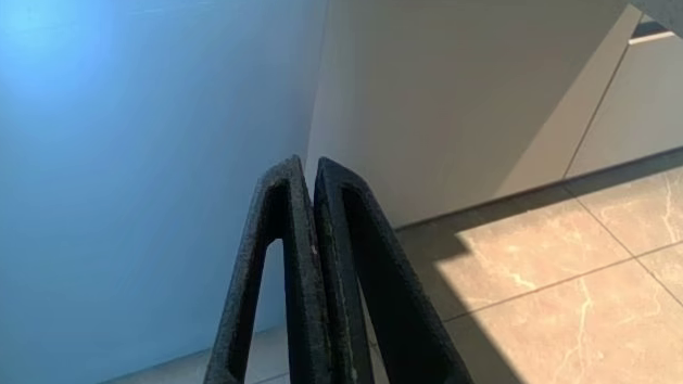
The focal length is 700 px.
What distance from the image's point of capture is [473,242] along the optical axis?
4.689 feet

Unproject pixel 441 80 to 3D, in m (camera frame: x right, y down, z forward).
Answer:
(0.141, -0.166, 1.075)

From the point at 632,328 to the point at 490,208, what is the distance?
343mm

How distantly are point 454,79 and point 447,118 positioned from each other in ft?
0.25

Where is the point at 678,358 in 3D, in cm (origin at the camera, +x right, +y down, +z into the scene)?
(57.2, 28.7, 130.1)

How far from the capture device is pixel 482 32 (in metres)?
1.04

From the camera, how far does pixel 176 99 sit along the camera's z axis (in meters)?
0.77

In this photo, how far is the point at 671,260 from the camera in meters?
1.47

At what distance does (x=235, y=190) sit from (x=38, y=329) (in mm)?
331

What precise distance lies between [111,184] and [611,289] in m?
0.98

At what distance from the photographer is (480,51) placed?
1073mm

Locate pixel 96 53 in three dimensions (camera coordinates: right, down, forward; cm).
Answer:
(-24.7, -14.0, 68.8)

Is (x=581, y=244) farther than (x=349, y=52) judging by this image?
Yes

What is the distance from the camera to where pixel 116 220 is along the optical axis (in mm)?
853

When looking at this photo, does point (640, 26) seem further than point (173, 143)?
Yes

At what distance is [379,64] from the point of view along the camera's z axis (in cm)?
98.6

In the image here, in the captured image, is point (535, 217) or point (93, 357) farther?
point (535, 217)

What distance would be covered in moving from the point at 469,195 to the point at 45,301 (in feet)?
2.53

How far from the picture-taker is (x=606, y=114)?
135.4cm

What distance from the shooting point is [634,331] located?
1.33 meters

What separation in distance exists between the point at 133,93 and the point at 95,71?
0.05 metres
